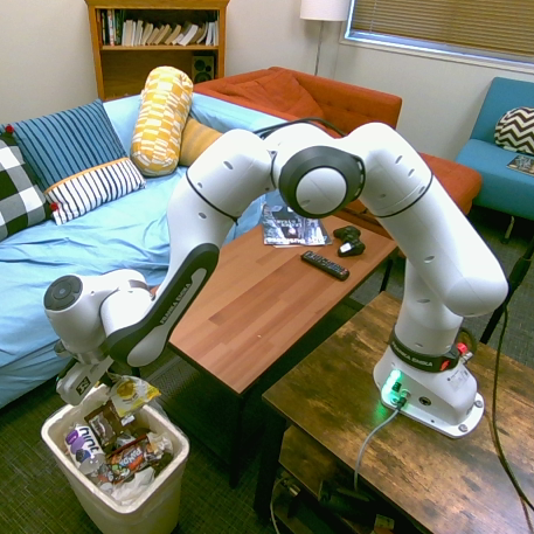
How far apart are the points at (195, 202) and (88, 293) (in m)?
0.237
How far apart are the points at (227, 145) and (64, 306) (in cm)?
36.0
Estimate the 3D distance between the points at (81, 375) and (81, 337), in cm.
11.5
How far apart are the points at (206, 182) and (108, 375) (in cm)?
49.9
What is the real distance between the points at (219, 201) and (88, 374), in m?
0.443
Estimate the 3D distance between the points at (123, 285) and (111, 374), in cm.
27.5
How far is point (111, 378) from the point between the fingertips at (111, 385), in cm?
4.5
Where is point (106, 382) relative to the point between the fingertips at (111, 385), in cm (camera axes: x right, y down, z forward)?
0.1, -1.8, -4.6
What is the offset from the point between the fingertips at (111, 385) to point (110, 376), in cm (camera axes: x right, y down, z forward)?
0.7, -2.9, -4.2
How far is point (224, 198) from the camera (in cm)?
69.0
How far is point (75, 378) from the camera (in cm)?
85.3
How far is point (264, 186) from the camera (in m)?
0.721
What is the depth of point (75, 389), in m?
0.865
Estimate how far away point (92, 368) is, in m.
0.897
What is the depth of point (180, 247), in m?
0.711
